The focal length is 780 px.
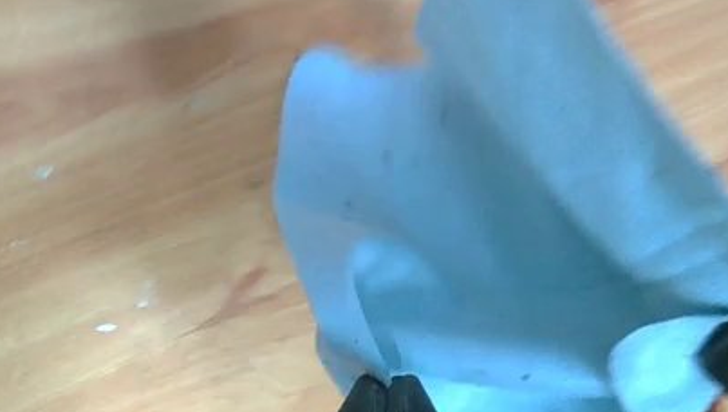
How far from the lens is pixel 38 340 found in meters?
0.182

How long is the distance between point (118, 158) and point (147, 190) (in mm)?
10

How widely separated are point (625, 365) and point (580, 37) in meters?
0.056

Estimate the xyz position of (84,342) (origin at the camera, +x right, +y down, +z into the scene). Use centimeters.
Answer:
(-6.8, 3.3, 18.8)

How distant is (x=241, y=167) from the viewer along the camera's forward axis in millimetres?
204

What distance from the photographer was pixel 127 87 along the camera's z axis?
0.185 m

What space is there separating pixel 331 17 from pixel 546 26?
0.098 m

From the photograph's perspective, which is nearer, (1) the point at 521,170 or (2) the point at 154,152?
(1) the point at 521,170

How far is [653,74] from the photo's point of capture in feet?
0.963

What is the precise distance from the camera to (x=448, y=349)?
0.475 ft

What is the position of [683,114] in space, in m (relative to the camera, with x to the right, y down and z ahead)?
(0.127, -0.036, 0.309)

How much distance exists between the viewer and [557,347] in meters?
0.139

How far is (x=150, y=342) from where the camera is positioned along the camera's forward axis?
0.650 ft

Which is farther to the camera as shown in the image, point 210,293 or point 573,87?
point 210,293

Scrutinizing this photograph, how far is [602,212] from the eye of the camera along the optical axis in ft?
0.419

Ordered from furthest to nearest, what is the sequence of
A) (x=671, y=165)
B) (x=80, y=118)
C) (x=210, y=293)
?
1. (x=210, y=293)
2. (x=80, y=118)
3. (x=671, y=165)

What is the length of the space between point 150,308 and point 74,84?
0.185ft

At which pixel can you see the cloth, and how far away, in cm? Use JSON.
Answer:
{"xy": [517, 282], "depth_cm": 14.0}
